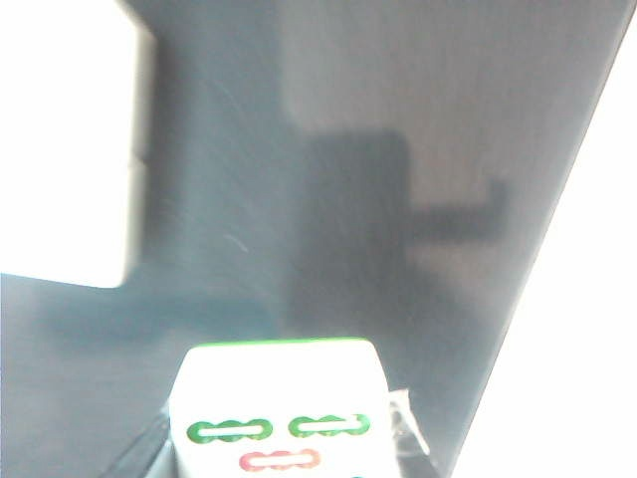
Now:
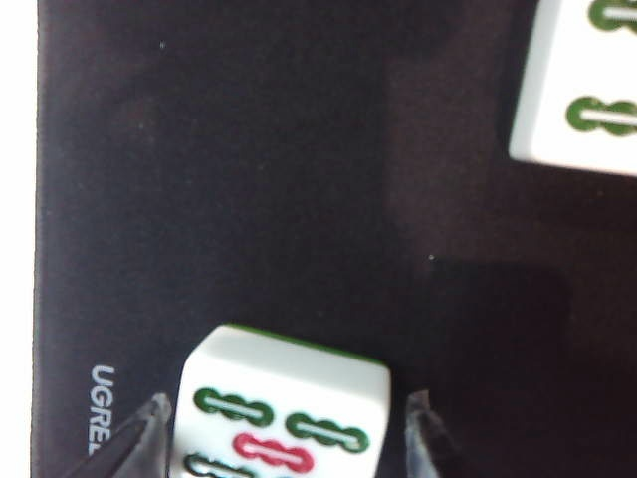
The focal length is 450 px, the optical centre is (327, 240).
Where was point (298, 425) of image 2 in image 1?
moved
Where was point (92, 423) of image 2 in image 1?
out of view
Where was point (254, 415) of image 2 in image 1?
moved
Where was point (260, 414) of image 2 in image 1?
moved
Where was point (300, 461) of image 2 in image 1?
moved
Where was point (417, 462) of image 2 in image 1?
on the gripper
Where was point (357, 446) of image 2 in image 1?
moved
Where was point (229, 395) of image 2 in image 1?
moved
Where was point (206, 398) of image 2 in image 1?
moved
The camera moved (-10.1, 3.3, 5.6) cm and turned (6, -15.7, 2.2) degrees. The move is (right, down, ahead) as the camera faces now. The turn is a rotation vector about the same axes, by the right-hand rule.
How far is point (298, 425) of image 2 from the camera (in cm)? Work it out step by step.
Match in image 1: it moved, so can't triangulate
Depth: about 9.2 cm
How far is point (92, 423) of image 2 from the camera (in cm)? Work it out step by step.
Match in image 1: out of view, so can't triangulate
Depth: about 12.9 cm
